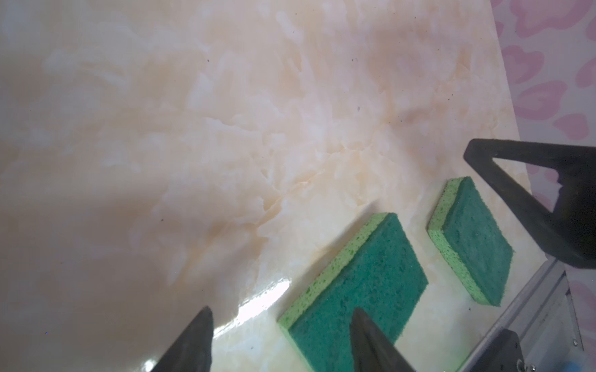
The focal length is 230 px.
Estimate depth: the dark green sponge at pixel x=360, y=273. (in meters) I'd estimate 0.16 m.
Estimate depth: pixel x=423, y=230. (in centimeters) 23 cm from the camera.
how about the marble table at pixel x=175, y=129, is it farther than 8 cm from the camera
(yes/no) Yes.
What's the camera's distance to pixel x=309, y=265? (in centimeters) I'd estimate 16 cm.
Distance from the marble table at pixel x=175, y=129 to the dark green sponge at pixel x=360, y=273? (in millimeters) 145 mm or so.
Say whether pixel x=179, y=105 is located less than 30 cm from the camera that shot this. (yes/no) Yes.
